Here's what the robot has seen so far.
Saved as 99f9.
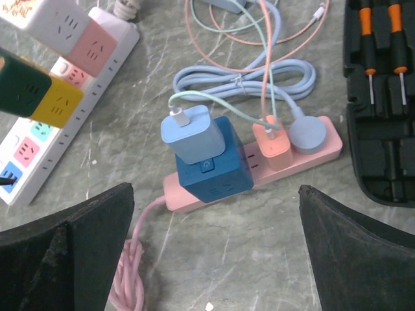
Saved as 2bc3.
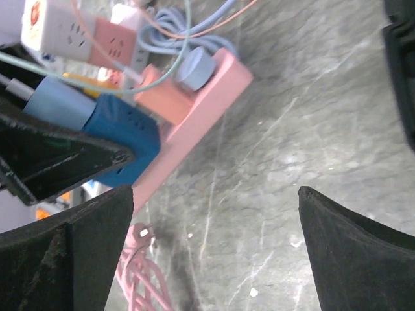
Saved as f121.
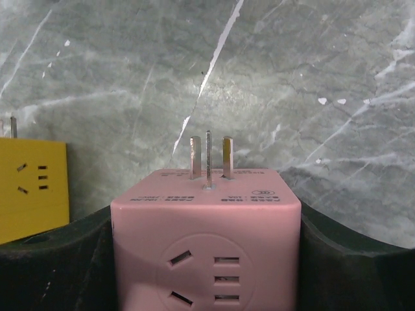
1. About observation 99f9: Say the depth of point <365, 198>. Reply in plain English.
The distance between the lens and point <365, 198> is 0.292 m.
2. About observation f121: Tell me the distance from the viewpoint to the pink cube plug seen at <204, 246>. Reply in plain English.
The pink cube plug seen at <204, 246> has a depth from the camera of 0.088 m.
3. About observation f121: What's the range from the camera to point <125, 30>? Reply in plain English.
The camera sees point <125, 30> at a depth of 0.186 m.
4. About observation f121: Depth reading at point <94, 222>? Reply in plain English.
Measured from the camera, point <94, 222> is 0.094 m away.
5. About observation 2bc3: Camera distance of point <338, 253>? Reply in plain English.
In camera coordinates, point <338, 253> has a depth of 0.092 m.
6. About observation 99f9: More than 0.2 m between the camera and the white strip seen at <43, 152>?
yes
